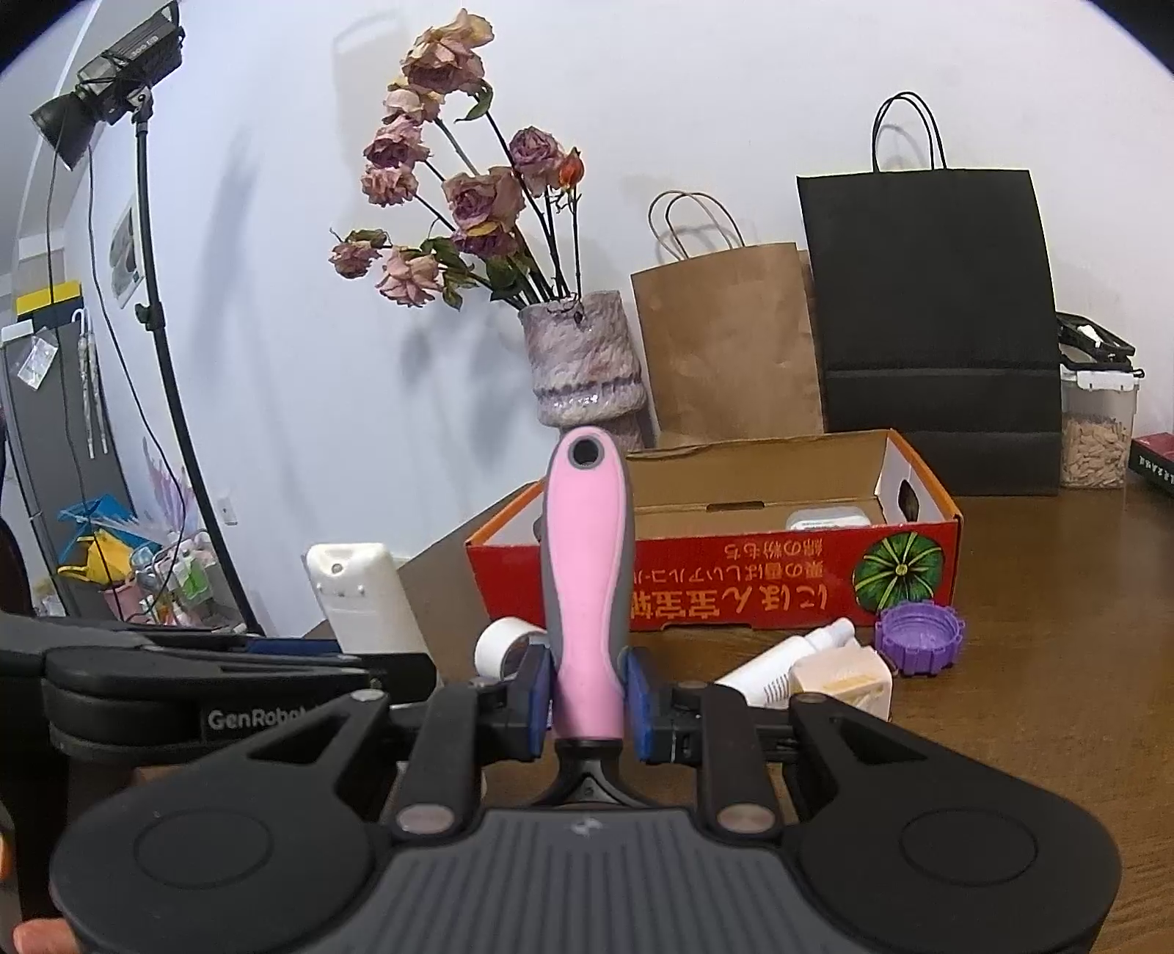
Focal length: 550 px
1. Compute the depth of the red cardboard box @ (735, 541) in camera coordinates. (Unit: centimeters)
The depth is 31.7 cm.
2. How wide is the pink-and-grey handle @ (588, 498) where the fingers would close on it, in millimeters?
Probably around 26 mm.
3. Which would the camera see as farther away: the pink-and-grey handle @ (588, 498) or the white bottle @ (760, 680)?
The white bottle lies farther out.
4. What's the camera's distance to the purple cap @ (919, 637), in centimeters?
About 26.1 cm.
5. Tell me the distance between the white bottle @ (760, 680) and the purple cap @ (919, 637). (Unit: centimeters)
About 10.0 cm.
